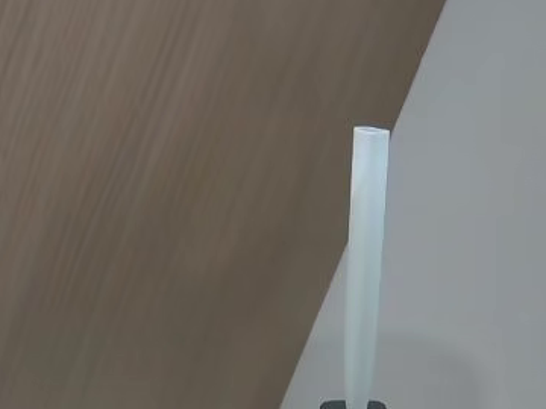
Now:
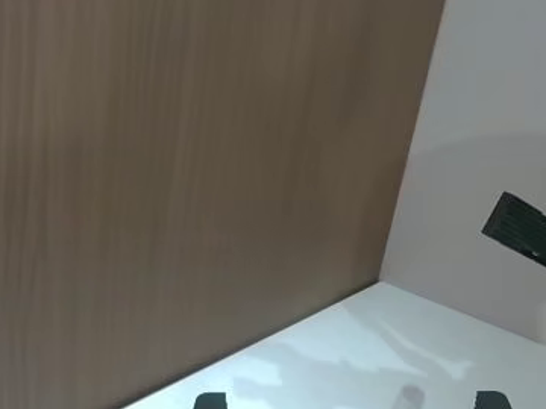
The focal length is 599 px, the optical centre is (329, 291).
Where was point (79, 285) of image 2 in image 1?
out of view
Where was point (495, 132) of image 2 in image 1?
[390, 333]
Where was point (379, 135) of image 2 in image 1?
[284, 322]
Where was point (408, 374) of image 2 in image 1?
out of view
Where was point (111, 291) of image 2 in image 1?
out of view
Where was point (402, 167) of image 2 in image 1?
[300, 349]
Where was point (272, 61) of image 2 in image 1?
[195, 261]
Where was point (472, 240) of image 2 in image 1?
out of view
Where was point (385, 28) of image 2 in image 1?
[305, 232]
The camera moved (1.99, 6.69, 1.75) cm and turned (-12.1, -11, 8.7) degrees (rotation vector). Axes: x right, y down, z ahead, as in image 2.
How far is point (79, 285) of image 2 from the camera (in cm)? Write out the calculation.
Match in image 1: out of view, so can't triangulate
Depth by eye ≈ 40.1 cm
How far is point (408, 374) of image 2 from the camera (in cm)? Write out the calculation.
Match in image 1: out of view, so can't triangulate
Depth by eye ≈ 65.9 cm
